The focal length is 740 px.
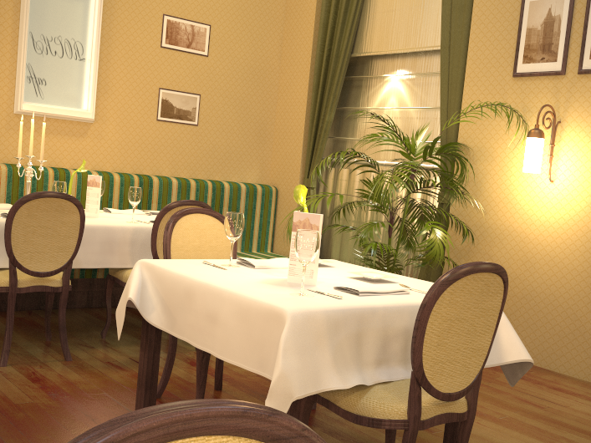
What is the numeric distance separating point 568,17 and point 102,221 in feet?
11.1

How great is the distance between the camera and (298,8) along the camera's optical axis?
732 centimetres

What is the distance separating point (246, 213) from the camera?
23.7 feet

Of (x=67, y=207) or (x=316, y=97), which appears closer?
(x=67, y=207)

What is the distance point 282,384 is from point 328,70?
5173mm

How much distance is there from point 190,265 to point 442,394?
3.88ft

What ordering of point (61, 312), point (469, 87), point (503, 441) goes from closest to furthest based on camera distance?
point (503, 441) → point (61, 312) → point (469, 87)

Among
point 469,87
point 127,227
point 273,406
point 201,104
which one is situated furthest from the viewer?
point 201,104

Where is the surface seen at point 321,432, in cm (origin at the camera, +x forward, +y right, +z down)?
(340, 12, 97)

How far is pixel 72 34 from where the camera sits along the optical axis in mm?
6211

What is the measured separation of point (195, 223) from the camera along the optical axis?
12.2 feet

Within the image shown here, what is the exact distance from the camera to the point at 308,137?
23.4ft

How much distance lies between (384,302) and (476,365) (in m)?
0.38

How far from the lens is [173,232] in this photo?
3625 mm

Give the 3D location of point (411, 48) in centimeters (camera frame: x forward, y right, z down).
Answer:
(631, 98, -146)

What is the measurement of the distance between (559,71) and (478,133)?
0.76m

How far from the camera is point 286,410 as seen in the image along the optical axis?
222 cm

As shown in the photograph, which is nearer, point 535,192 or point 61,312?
point 61,312

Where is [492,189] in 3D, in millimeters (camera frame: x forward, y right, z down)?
(5493, 1456, -237)

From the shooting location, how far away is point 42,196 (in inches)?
153

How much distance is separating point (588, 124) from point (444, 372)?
312 centimetres

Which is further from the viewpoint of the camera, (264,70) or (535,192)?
(264,70)

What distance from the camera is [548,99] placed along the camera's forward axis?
16.9 ft
